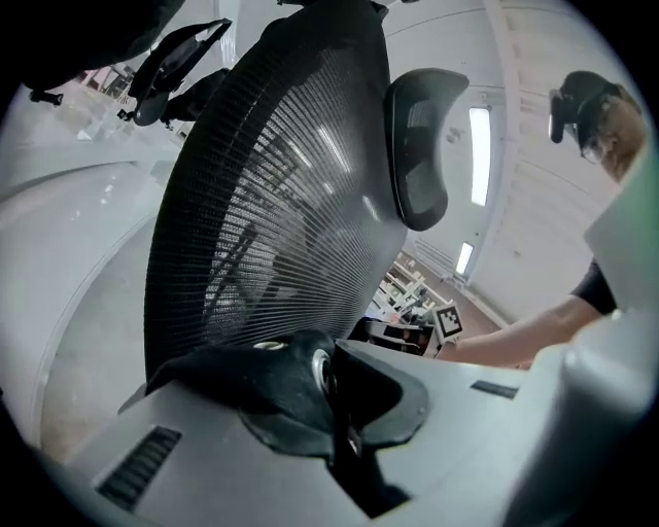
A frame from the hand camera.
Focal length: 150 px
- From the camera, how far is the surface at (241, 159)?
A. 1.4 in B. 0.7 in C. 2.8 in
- C
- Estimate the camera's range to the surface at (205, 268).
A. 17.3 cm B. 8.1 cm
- B
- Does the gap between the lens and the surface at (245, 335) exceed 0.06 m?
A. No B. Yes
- B
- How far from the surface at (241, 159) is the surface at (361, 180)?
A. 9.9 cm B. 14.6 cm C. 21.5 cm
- B
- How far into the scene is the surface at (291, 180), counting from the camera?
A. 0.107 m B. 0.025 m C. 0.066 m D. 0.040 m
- A
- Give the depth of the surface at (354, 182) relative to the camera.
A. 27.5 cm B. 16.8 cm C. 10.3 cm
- B
